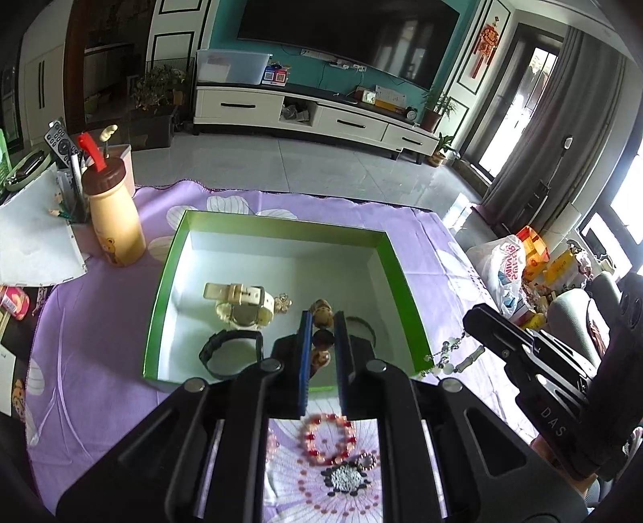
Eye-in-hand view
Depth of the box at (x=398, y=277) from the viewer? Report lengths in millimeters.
306
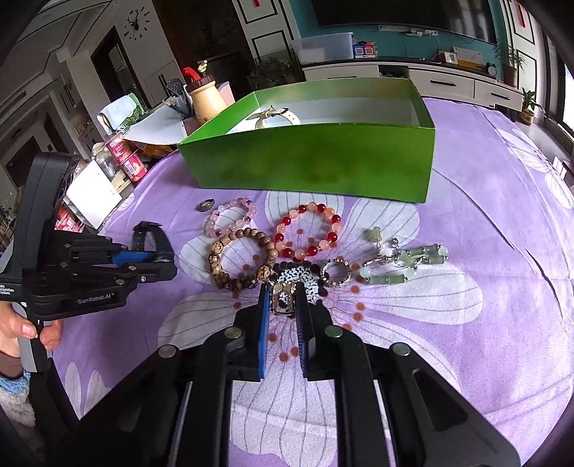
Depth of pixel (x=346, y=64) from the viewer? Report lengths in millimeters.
1273
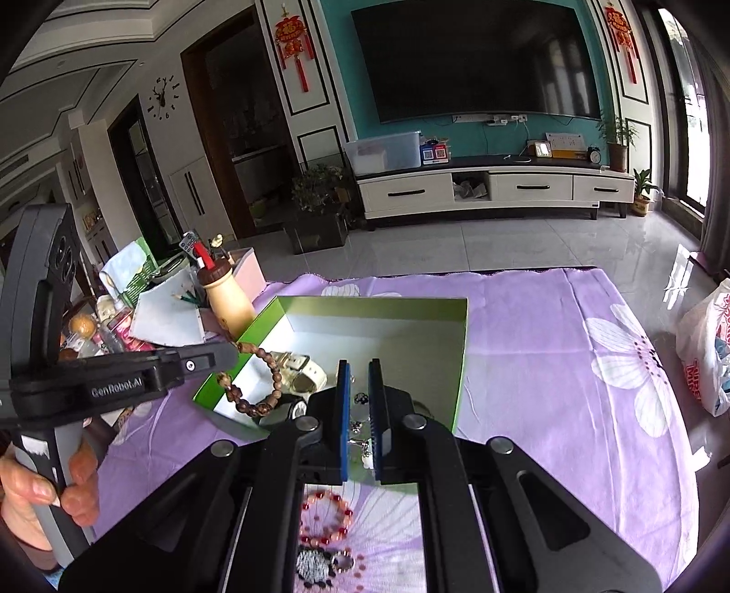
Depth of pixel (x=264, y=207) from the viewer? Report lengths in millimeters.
3143
